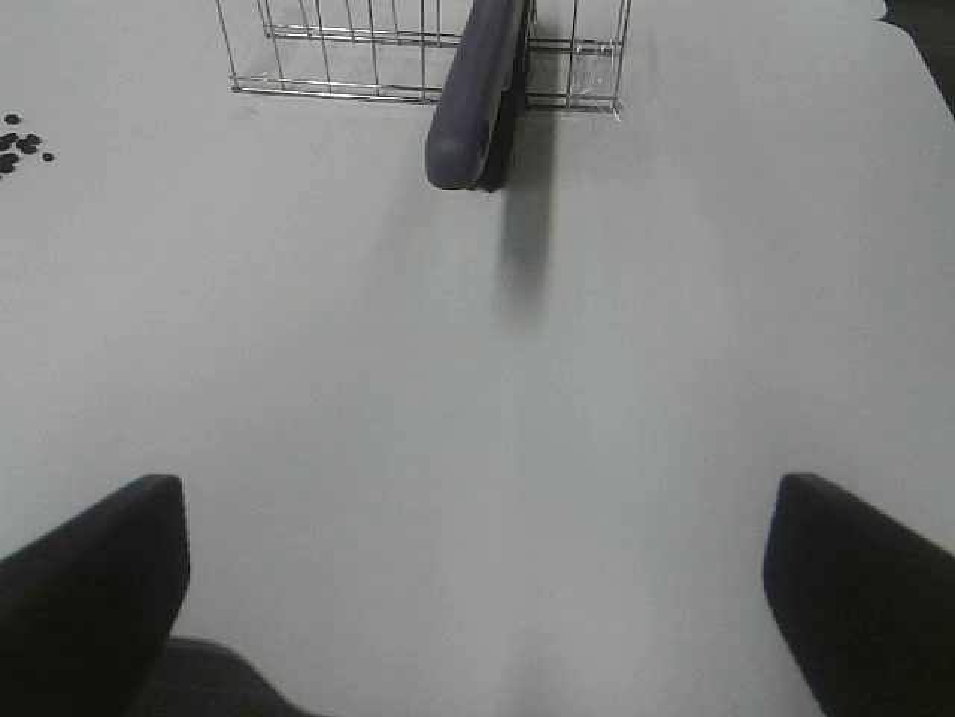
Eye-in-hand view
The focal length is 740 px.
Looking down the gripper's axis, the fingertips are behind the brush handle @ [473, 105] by 26.1 cm.
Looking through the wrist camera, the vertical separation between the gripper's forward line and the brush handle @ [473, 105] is 4.7 cm up.
